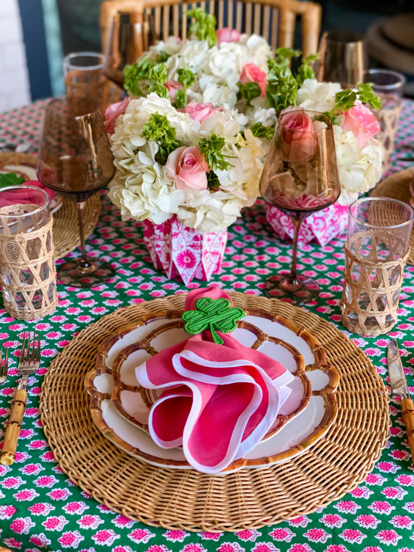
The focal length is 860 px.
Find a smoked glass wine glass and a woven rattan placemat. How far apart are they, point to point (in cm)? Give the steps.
Smoked glass wine glass: at (299, 185), depth ≈ 108.3 cm
Woven rattan placemat: at (203, 488), depth ≈ 86.8 cm
Difference in the image plane ≈ 34.9 cm
Depth difference = 108.3 - 86.8 = 21.5 cm
Straight-line distance = sqrt(difference in the image plane^2 + depth difference^2) = sqrt(34.9^2 + 21.5^2) = 41.0 cm
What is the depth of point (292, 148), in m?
1.051
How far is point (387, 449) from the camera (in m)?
0.923
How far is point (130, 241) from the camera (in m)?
1.307
